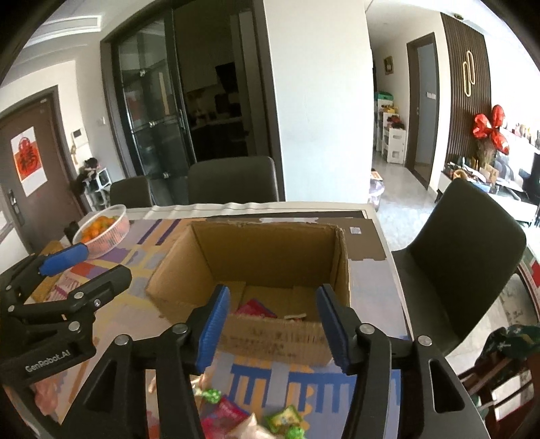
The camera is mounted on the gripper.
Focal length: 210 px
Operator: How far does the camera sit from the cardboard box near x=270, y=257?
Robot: Depth: 12.7 inches.
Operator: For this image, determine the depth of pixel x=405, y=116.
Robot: About 95.4 inches.
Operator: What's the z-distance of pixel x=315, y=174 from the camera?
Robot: That's 52.4 inches.
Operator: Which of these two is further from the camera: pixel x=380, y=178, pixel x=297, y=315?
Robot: Pixel x=380, y=178 is farther.
